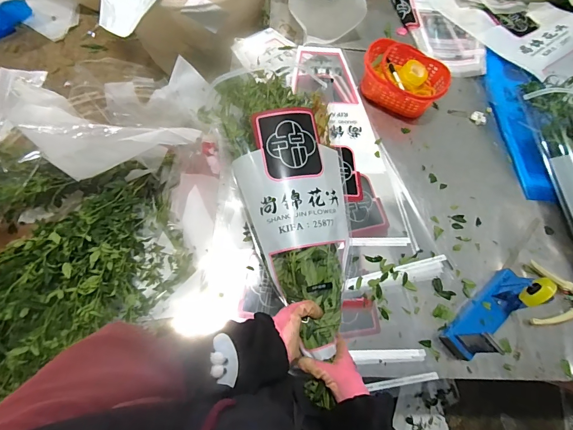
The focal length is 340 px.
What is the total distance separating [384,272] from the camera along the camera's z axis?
71.8 centimetres

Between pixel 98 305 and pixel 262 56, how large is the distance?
74.0 centimetres

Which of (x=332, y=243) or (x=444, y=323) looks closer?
(x=332, y=243)

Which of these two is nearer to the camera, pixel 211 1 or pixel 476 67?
pixel 476 67

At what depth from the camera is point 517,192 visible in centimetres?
81.2

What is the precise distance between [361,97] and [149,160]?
70.9cm

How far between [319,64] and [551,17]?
0.691 meters

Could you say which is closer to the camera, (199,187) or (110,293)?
(110,293)

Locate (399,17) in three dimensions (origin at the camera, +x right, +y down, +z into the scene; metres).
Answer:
(0.316, -0.555, 0.963)

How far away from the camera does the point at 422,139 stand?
33.11 inches

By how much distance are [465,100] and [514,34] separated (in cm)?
27.8

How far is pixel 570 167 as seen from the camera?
0.786m

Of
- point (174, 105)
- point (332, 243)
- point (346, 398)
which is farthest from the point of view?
point (174, 105)

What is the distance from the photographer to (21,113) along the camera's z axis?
0.934 m

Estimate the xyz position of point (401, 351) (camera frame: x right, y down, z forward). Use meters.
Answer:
(0.231, 0.273, 0.688)

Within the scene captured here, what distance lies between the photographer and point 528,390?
139.1 centimetres

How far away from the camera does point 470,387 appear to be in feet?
4.464

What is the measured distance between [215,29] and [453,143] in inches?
37.72

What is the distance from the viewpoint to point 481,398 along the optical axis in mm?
1359

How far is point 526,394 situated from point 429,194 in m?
1.166

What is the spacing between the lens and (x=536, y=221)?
796 millimetres

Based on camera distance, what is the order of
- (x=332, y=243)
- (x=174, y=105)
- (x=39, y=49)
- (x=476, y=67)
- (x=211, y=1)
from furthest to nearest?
(x=39, y=49)
(x=211, y=1)
(x=174, y=105)
(x=476, y=67)
(x=332, y=243)

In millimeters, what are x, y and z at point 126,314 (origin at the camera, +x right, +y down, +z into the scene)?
(-388, 240, 830)
